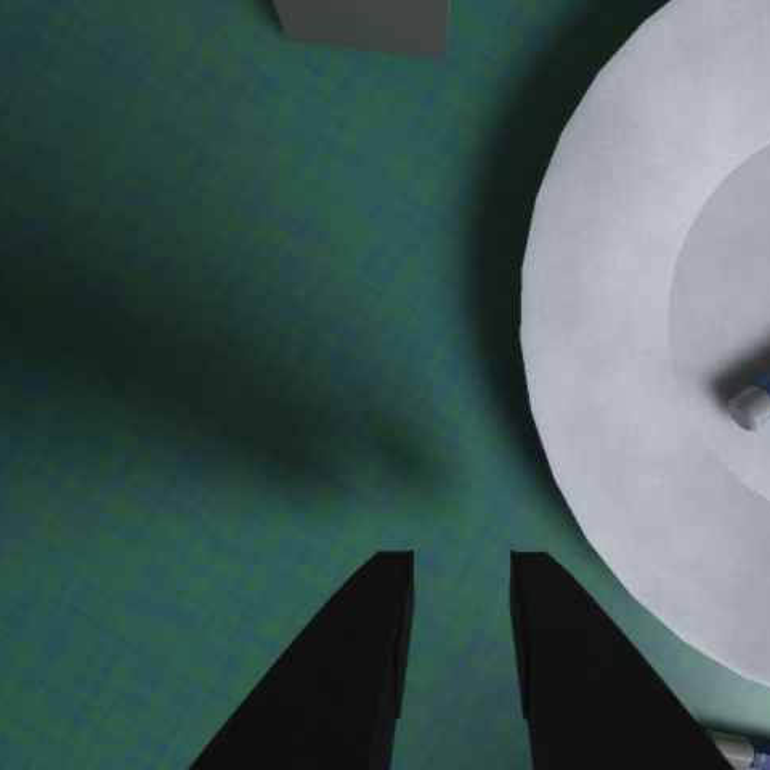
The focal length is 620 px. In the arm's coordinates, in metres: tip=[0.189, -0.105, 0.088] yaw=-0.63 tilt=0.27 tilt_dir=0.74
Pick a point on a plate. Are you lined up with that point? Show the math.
Plate: at (722, 278)
Where the gripper would land: (456, 546)
Error right in the picture ≈ 0.072 m
Error up in the picture ≈ 0.072 m
Picture right, in the arm's axes = (cos(yaw), sin(yaw)) = (cos(-0.63), sin(-0.63)) = (0.808, -0.589)
Picture up, in the arm's axes = (-sin(yaw), cos(yaw)) = (0.589, 0.808)
Move = error right × picture right + error up × picture up = 0.072 × (0.808, -0.589) + 0.072 × (0.589, 0.808) = (0.101, 0.016) m
Target = tip + move = (0.189, -0.105) + (0.101, 0.016) = (0.290, -0.089) m
Length of the move = √(0.101² + 0.016²) = 0.102 m
Lined up (within 0.02 m)? 0.102 ≥ 0.02, so no
